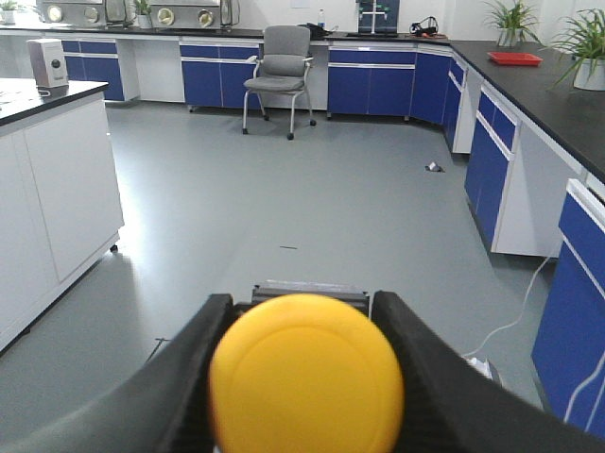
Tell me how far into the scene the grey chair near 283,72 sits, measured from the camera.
The depth is 168.9 inches.
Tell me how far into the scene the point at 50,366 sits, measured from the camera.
The depth is 61.8 inches.
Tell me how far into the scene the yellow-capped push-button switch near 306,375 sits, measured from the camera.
The depth is 3.4 inches.
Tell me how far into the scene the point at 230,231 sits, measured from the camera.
The depth is 95.7 inches.
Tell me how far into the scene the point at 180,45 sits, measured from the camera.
The depth is 178.2 inches.
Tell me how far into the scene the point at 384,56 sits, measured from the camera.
The depth is 167.7 inches.
